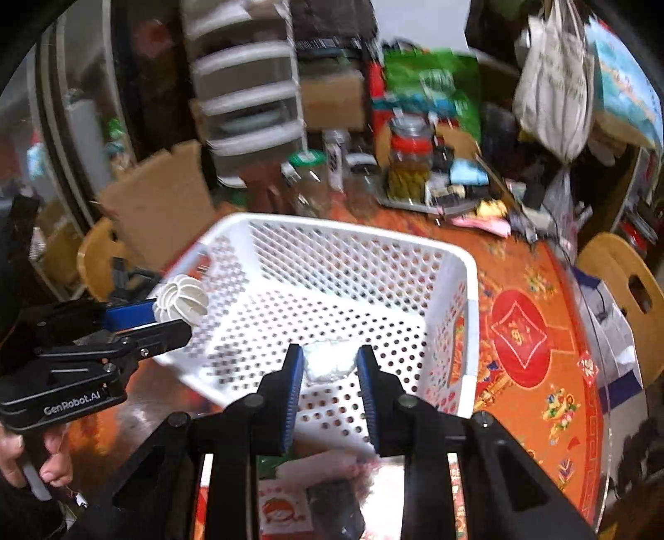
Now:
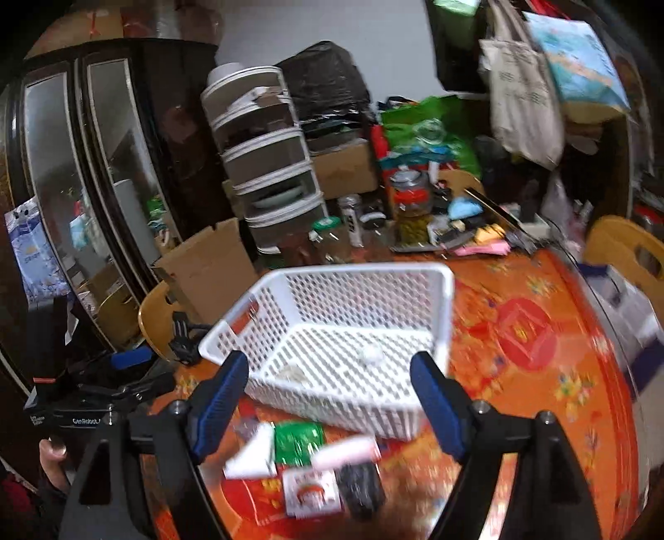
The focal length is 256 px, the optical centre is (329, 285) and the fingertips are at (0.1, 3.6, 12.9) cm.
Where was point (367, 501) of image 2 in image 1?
[348, 530]
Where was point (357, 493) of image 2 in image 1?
[336, 519]
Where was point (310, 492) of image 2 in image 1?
[278, 509]
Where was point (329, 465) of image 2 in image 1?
[299, 479]
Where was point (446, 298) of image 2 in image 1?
[473, 298]
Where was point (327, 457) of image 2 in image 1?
[297, 470]
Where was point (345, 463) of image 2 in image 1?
[319, 480]
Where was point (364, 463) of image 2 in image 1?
[341, 482]
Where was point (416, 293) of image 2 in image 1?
[420, 273]
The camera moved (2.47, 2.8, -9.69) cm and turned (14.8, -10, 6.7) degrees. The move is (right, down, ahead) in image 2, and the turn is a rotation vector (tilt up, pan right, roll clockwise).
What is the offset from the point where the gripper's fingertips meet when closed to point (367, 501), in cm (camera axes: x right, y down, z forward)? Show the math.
Same point in image 1: (348, 530)
Lens distortion: too large to triangulate
Depth ≈ 17.2 cm
Right of the camera ≈ 3.5 cm
Down from the camera ≈ 20.2 cm
Offset = (right, down, depth) - fingertips = (3.5, 20.2, 17.2) - (0.1, 3.6, 12.9) = (3.4, 16.6, 4.3) cm
Is that point where the fingertips would close? no
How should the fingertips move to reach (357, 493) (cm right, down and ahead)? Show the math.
Same point in image 1: (336, 519)
Lens distortion: too large to triangulate
Depth ≈ 18.2 cm
Right of the camera ≈ 2.7 cm
Down from the camera ≈ 19.8 cm
Offset = (right, down, depth) - fingertips = (2.7, 19.8, 18.2) - (0.1, 3.6, 12.9) = (2.6, 16.2, 5.3) cm
Is that point where the fingertips would close? no
